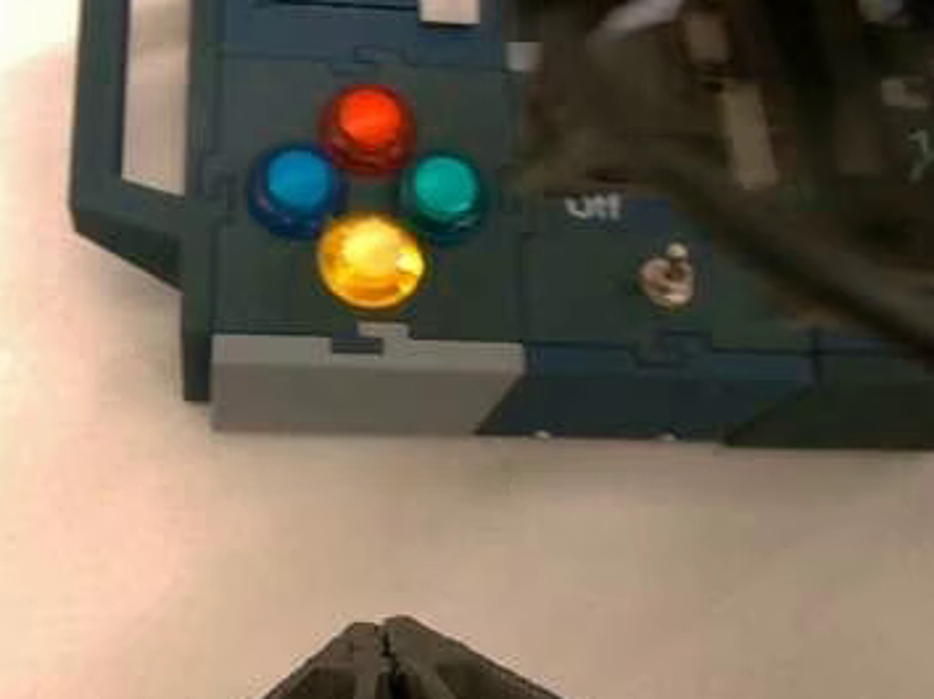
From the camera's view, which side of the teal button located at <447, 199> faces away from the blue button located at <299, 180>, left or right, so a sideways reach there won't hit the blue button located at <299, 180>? Right.
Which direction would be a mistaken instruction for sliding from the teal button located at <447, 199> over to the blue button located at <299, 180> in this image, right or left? Right.
